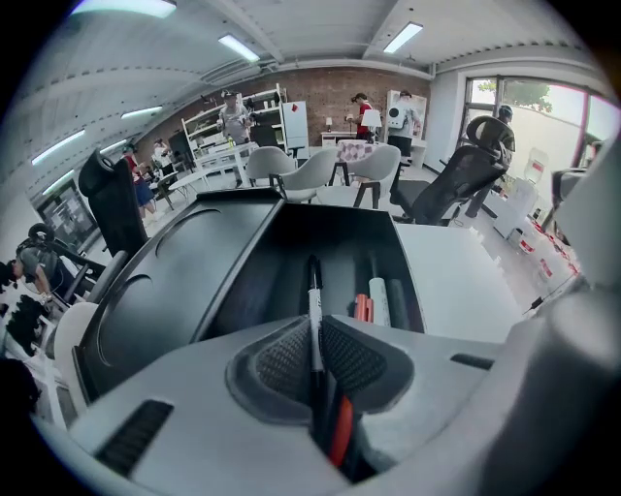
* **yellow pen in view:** No
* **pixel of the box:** (234, 282)
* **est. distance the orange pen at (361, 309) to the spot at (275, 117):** 163 inches
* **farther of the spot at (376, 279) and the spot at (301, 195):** The spot at (301, 195)
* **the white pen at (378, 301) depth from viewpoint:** 5 inches
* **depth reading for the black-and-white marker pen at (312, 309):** 4 inches
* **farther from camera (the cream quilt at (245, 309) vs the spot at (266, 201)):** No cream quilt visible
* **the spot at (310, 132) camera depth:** 127 inches
